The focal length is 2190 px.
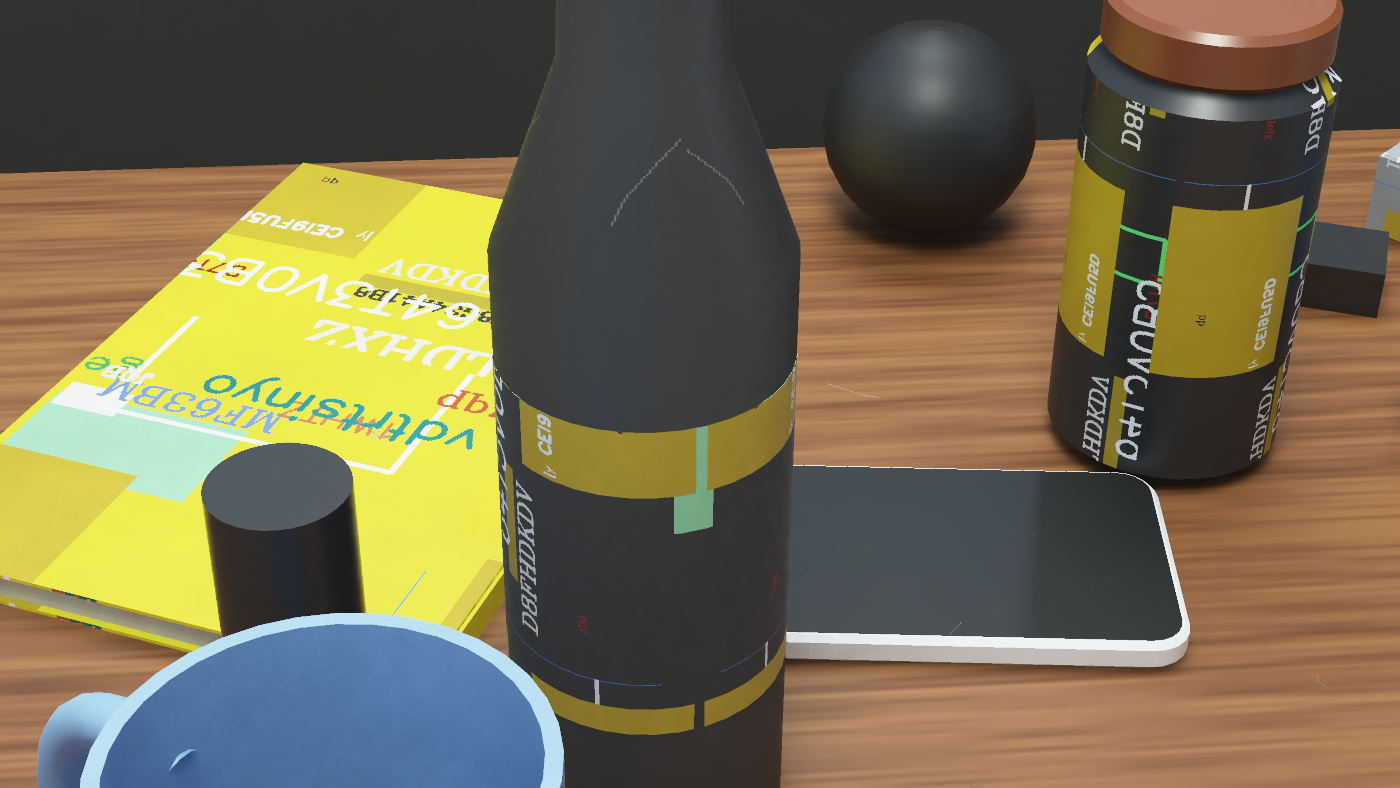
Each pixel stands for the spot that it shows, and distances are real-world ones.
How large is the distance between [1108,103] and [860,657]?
150 millimetres

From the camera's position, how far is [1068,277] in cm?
58.0

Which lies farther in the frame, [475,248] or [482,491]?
[475,248]

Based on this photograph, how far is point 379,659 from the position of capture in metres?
0.38

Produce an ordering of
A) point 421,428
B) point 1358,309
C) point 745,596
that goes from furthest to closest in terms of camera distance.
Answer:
point 1358,309
point 421,428
point 745,596

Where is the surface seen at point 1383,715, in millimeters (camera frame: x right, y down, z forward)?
(161, 76, 515)

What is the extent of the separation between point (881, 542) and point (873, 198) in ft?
0.52

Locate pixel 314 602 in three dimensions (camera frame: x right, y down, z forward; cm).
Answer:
(-8.0, 4.3, 45.3)

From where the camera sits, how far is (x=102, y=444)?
1.925 ft

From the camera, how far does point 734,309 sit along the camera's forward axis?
399 mm

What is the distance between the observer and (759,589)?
1.449 feet

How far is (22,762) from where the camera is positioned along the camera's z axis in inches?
19.60

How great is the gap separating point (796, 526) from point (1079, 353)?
0.09 m

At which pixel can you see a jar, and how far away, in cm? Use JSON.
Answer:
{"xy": [1191, 230], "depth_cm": 54.2}

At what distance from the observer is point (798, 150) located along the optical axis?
75.4 cm

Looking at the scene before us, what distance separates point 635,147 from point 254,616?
0.14 metres

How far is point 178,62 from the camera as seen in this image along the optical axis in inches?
40.68
